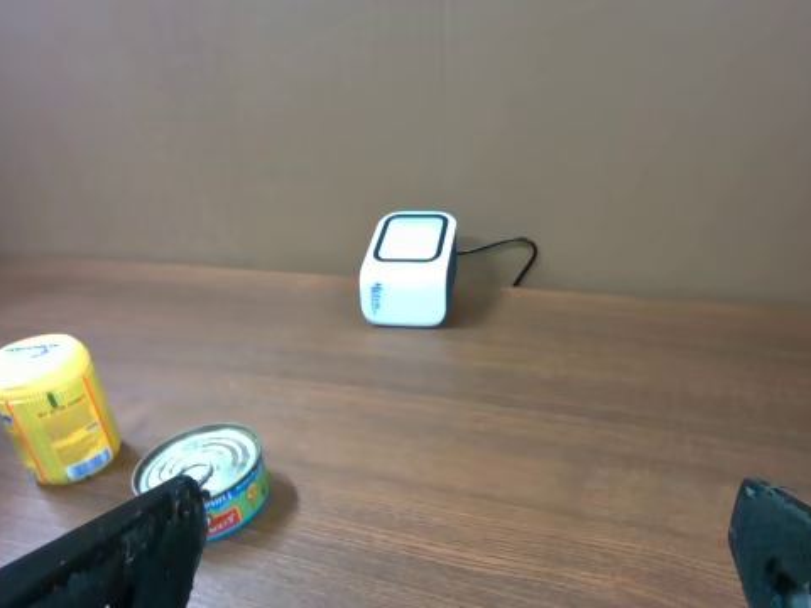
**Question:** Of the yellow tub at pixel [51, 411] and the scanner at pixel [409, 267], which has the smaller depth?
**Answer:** It looks like the yellow tub is nearer.

